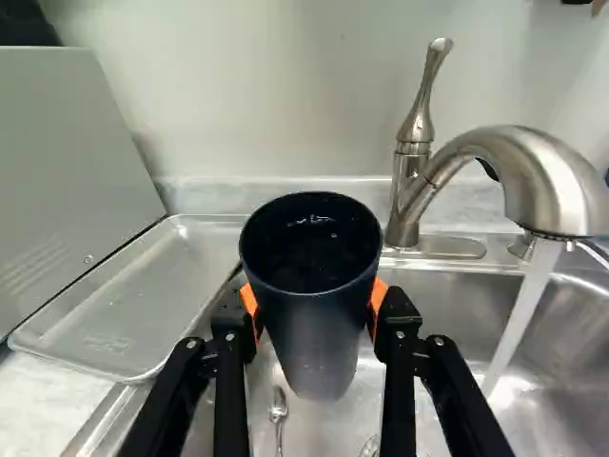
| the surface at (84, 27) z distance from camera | 15 inches |
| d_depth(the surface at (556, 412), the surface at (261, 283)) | 9 inches |
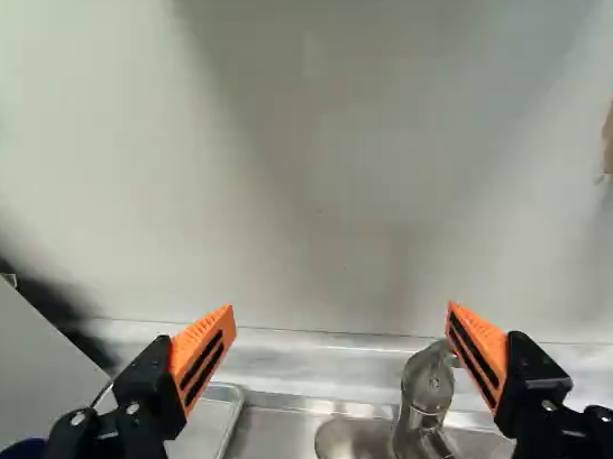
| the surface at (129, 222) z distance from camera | 14 inches |
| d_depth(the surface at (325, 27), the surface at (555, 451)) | 5 inches |
